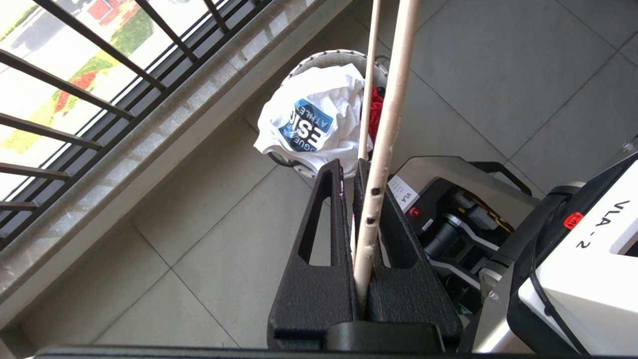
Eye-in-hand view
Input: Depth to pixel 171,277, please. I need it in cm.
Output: about 122.3 centimetres
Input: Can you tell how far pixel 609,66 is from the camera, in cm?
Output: about 122.6 centimetres
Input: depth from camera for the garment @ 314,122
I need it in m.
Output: about 0.829 metres
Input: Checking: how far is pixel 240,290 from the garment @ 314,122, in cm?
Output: about 73.4 centimetres
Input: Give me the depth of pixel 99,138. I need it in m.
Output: about 0.935 metres
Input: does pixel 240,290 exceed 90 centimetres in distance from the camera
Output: yes
